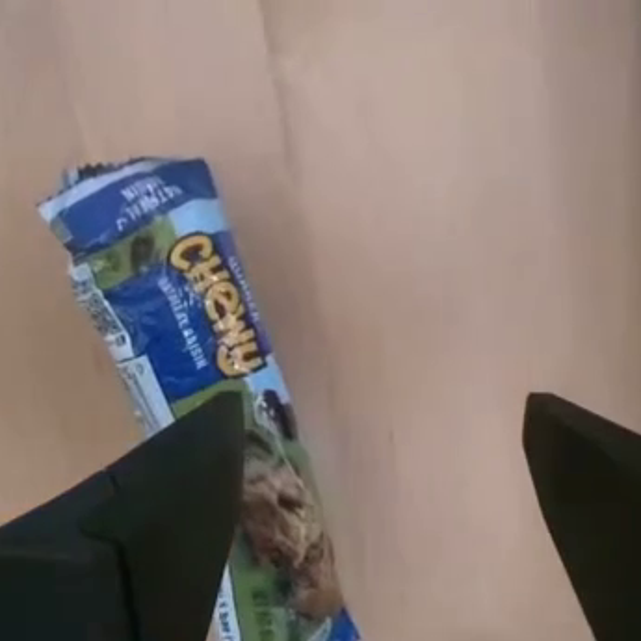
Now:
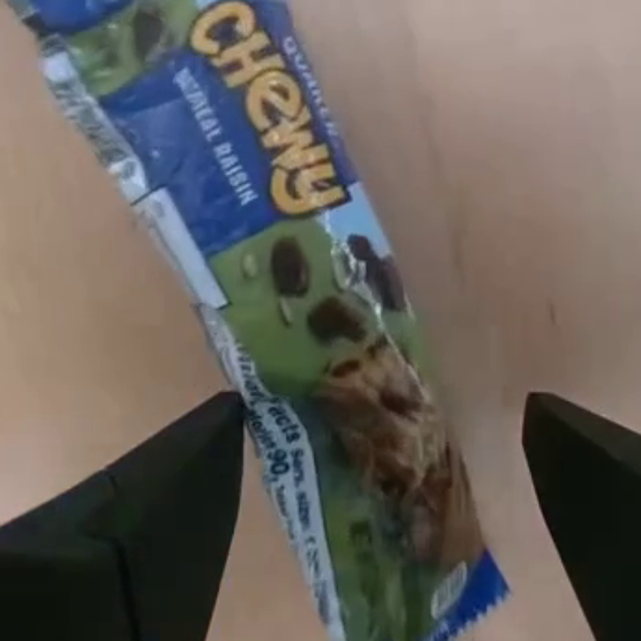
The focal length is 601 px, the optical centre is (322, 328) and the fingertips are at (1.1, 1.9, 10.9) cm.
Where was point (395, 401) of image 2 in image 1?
[287, 501]
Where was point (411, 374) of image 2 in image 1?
[299, 482]
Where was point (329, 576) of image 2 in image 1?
[236, 631]
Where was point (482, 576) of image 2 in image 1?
[340, 629]
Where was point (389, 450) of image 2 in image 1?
[280, 536]
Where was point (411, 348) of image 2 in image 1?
[299, 464]
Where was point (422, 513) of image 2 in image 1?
[303, 580]
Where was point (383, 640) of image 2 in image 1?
out of view
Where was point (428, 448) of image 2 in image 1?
[308, 534]
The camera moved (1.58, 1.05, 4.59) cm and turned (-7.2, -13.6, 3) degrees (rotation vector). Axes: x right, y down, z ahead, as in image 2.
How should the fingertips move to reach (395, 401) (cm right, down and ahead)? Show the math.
Match in image 1: (287, 501)
Lens distortion: small
Without the rotation = (287, 501) rotated by (7.2, 13.6, -3) degrees = (437, 421)
Disparity in x = 437 - 395 = 42 px
Pixels from centre = 437 - 322 = 115 px
Depth = (focal length * move right - pixels from centre * move ahead) / disparity = (601 * 1.58 - 115 * 4.59) / 42 = (949.58 - 527.85) / 42 = 421.73 / 42 = 10.0 cm
Right of the camera = (x - centre x) * depth / focal length = (395 - 322) * 10.0 / 601 = 1.2 cm
Down from the camera = (y - centre y) * depth / focal length = (401 - 328) * 10.0 / 601 = 1.2 cm
Offset = (right, down, depth) - fingertips = (1.2, 1.2, 10.0) - (1.1, 1.9, 10.9) = (0.1, -0.7, -0.9) cm
Between the fingers? yes
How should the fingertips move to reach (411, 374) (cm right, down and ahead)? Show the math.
Match in image 1: (299, 482)
Lens distortion: small
Without the rotation = (299, 482) rotated by (7.2, 13.6, -3) degrees = (448, 403)
Disparity in x = 448 - 411 = 37 px
Pixels from centre = 448 - 322 = 126 px
Depth = (focal length * move right - pixels from centre * move ahead) / disparity = (601 * 1.58 - 126 * 4.59) / 37 = (949.58 - 578.34) / 37 = 371.24 / 37 = 10.0 cm
Right of the camera = (x - centre x) * depth / focal length = (411 - 322) * 10.0 / 601 = 1.5 cm
Down from the camera = (y - centre y) * depth / focal length = (374 - 328) * 10.0 / 601 = 0.8 cm
Offset = (right, down, depth) - fingertips = (1.5, 0.8, 10.0) - (1.1, 1.9, 10.9) = (0.4, -1.1, -0.9) cm
Between the fingers? maybe
